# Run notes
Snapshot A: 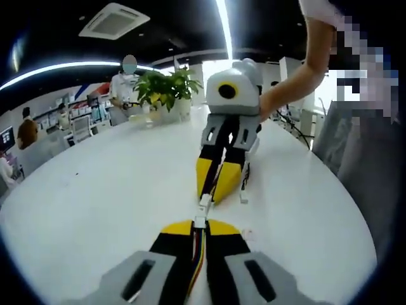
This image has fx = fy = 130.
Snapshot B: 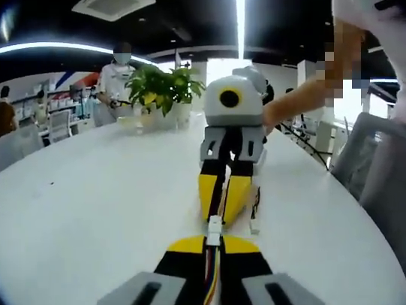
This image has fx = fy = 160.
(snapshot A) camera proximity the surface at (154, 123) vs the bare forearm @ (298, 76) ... The bare forearm @ (298, 76).
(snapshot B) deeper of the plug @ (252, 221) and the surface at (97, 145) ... The surface at (97, 145).
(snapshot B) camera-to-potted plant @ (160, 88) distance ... 61.8 cm.
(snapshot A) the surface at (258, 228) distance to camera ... 11.5 cm.
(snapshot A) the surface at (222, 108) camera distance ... 18.8 cm.
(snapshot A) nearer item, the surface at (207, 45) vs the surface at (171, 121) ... The surface at (171, 121).
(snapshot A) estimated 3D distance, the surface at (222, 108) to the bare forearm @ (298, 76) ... 21.8 cm.
